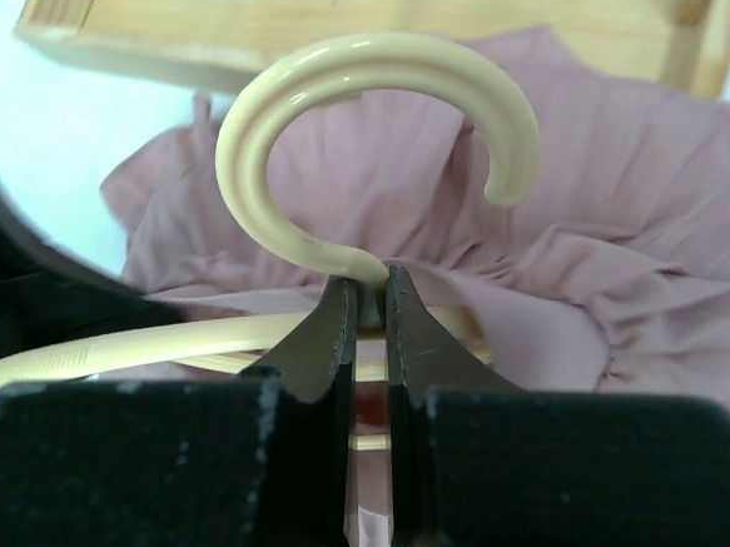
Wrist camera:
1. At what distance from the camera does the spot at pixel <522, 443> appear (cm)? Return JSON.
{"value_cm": 3.8}
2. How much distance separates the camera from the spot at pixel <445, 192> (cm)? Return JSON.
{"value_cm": 31.3}
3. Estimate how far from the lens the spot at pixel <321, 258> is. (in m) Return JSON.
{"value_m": 0.142}
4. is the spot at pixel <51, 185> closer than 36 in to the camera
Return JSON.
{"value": true}
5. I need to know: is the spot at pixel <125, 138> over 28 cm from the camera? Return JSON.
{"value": true}
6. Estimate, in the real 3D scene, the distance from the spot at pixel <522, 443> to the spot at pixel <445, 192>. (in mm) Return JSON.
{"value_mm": 285}
